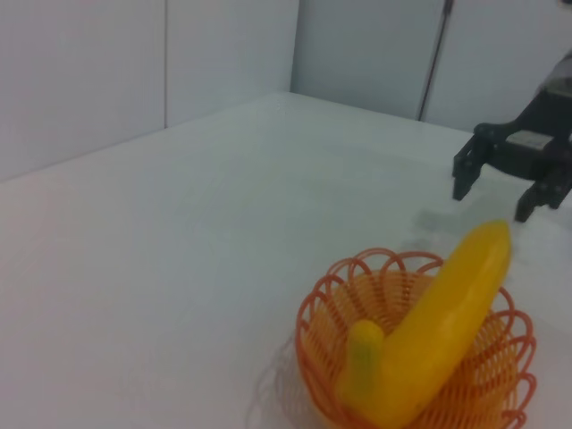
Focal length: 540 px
**Question:** Say the depth of the spot at [565, 256]. [m]
**Answer:** 0.512

**Question:** Can you tell how far the basket located at [475, 375] is from the camera (m)?
**Answer:** 0.324

**Question:** Quick check: how far is the spot at [315, 180] from the basket located at [475, 375] (m)?
**Answer:** 0.324

**Question:** I'd like the distance from the camera to the spot at [221, 190]. [m]
**Answer:** 0.554

**Question:** How far back from the lens is the spot at [421, 90] (m)?
**Answer:** 0.899

**Question:** which one is more distant the spot at [287, 185] or the spot at [369, 82]
**Answer:** spot at [369, 82]

**Question:** Depth of the spot at [111, 372] from the viewer (m)?
**Answer:** 0.312

